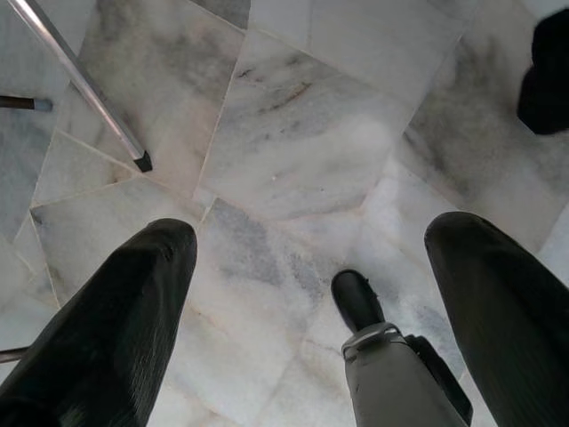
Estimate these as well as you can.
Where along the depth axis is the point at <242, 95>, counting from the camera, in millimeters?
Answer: 675 mm
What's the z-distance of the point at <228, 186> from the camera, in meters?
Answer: 0.672 m
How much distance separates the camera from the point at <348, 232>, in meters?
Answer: 0.656 m
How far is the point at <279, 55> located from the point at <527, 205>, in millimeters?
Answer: 523 mm
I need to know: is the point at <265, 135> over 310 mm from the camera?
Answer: Yes
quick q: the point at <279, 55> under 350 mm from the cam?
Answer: No
